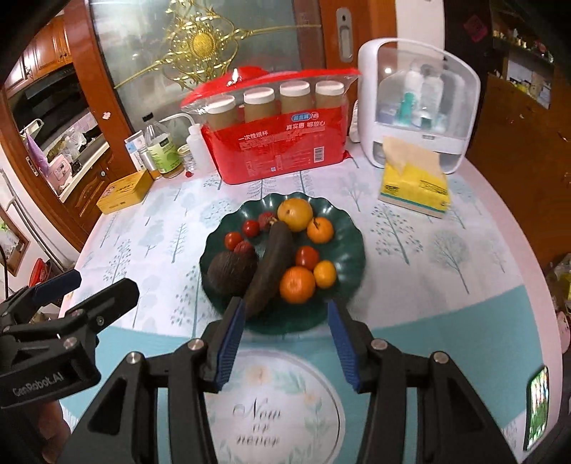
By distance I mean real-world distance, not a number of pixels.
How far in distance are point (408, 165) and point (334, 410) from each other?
0.38 m

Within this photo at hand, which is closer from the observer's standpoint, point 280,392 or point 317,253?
point 280,392

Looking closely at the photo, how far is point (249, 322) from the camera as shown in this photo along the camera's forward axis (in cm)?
25.3

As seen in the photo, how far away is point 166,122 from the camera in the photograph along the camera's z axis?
419mm

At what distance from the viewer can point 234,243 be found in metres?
0.33

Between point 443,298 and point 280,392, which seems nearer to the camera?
point 280,392

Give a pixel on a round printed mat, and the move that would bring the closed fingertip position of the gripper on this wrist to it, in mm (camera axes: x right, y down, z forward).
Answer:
(271,414), offset (-18, 161, 69)

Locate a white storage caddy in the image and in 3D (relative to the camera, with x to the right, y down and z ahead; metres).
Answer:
[418,107], at (0.277, -0.290, 0.328)

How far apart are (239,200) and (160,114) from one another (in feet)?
1.35

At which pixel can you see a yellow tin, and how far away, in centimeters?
(125, 193), 45.4 centimeters

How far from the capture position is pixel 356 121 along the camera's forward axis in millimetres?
516

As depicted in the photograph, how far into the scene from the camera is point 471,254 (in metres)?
0.28

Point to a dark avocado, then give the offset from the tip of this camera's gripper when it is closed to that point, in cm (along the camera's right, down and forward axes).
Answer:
(231,273), offset (-6.8, -0.3, 12.8)

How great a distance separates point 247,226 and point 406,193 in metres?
0.28

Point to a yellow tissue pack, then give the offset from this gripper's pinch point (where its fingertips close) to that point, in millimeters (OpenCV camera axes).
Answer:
(414, 182), offset (219, -145, 188)

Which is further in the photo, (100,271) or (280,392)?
(100,271)

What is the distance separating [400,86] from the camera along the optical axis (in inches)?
13.43

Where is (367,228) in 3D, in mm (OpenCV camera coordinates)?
(132, -27, 339)

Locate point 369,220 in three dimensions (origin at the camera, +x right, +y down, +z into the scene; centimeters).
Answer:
(14.2, -4.3, 35.0)

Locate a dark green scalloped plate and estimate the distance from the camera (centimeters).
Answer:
(343, 246), 30.8 centimeters

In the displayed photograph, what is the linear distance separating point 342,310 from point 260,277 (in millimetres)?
162

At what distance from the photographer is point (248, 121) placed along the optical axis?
33.9cm

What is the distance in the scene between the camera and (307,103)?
1.075ft
